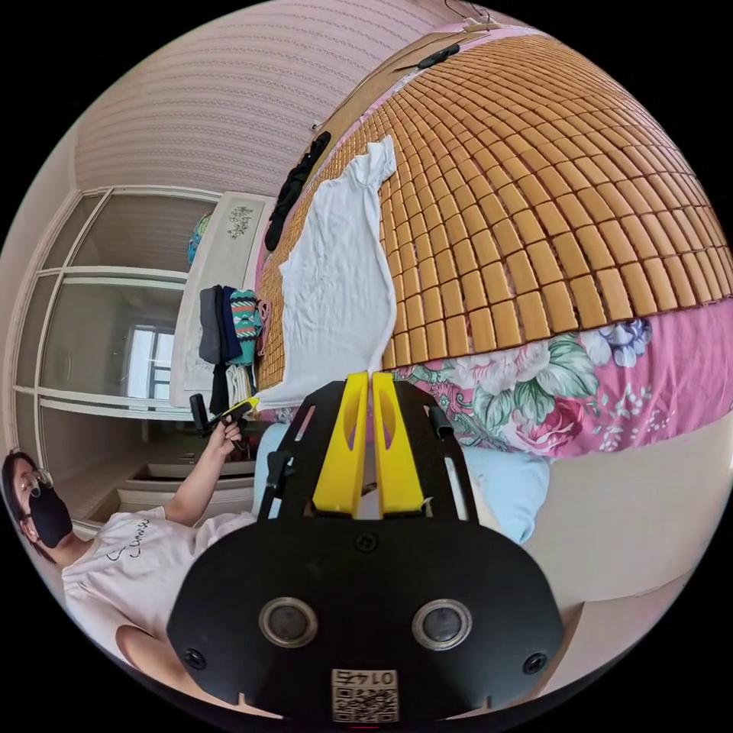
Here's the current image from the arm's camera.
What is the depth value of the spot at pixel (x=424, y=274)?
about 216 millimetres
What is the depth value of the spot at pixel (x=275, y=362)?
about 676 millimetres
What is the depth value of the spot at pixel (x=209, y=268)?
about 1172 millimetres
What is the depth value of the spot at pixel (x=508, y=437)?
about 149 millimetres
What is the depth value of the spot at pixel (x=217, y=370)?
about 854 millimetres
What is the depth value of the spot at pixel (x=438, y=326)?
about 200 millimetres
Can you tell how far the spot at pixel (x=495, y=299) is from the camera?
about 154 millimetres
